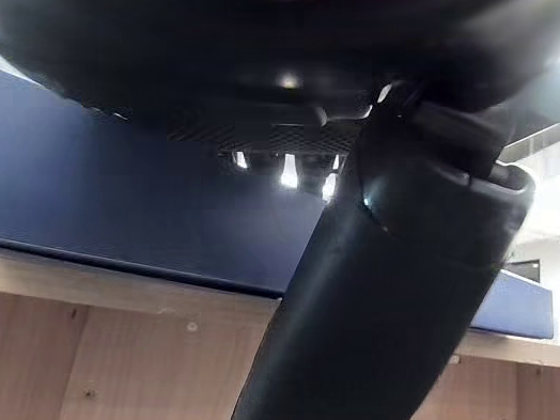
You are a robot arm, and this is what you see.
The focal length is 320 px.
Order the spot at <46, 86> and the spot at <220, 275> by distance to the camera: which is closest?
spot at <46, 86>
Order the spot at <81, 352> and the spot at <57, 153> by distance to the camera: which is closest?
spot at <57, 153>
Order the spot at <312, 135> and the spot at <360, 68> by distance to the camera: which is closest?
spot at <360, 68>
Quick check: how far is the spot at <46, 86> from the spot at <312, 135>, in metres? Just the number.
0.048
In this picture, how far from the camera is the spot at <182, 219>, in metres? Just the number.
0.102
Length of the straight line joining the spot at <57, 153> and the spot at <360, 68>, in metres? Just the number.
0.091
